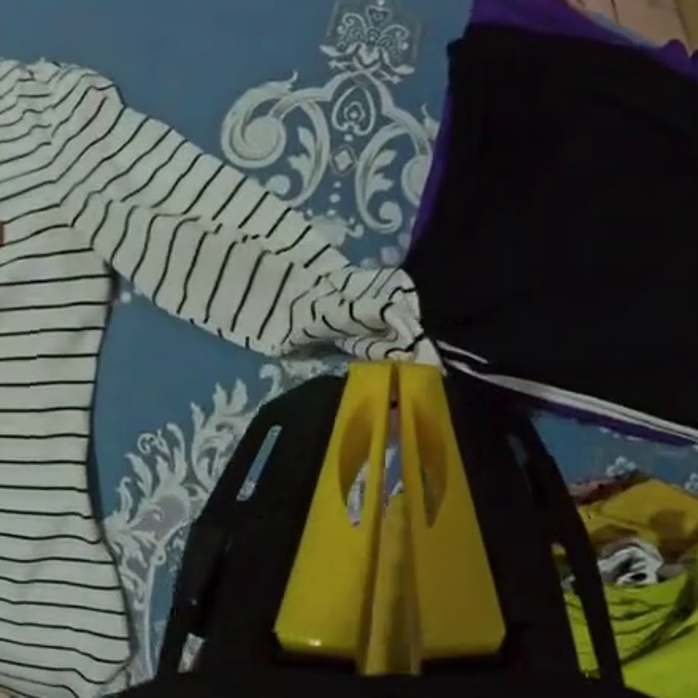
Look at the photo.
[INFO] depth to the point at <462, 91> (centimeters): 41.6
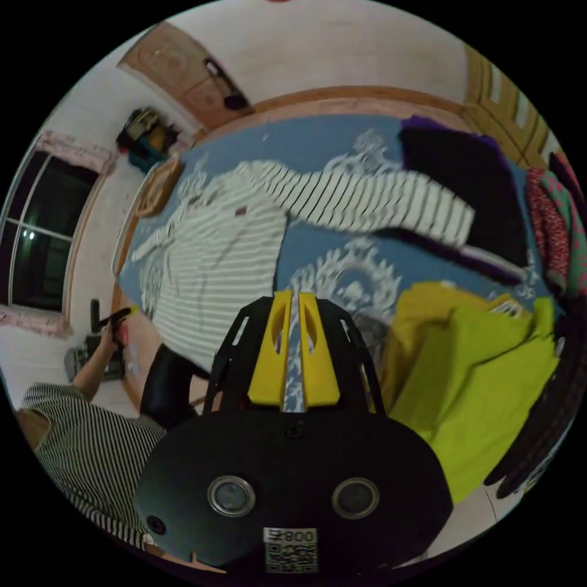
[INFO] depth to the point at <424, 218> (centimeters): 26.8
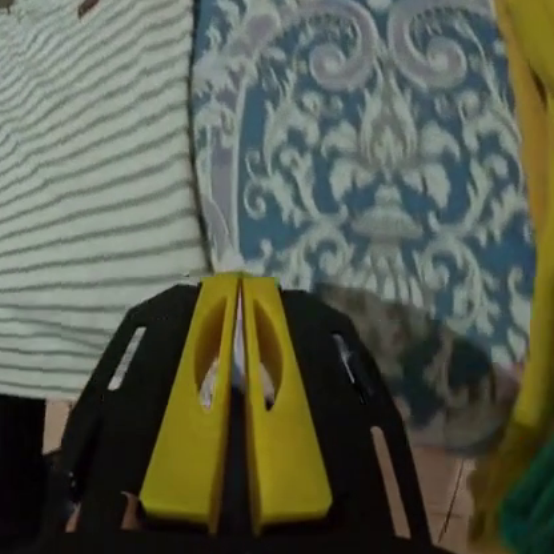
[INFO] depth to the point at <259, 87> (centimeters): 32.5
